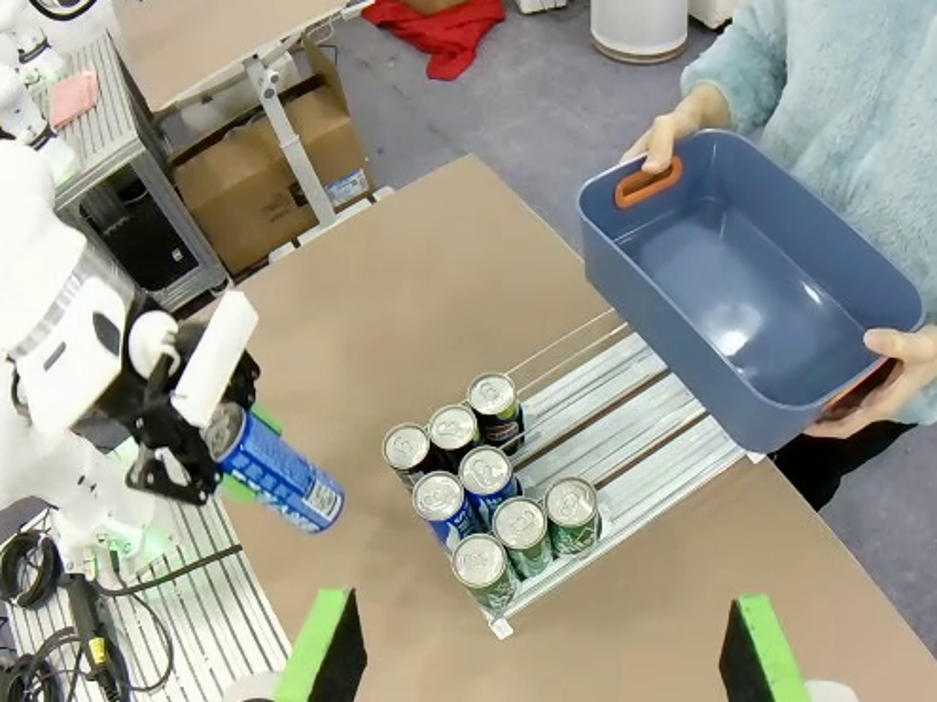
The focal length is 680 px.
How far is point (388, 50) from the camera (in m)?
2.704
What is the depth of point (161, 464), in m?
0.419
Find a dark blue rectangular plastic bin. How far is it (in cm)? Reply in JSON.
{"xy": [748, 284], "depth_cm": 63.4}
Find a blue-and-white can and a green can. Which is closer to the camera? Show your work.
Blue-and-white can: at (248, 449), depth ~ 47.2 cm
Green can: at (521, 525), depth ~ 63.8 cm
Depths: 47.2 < 63.8
Closer to the camera: blue-and-white can
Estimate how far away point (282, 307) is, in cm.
97.0
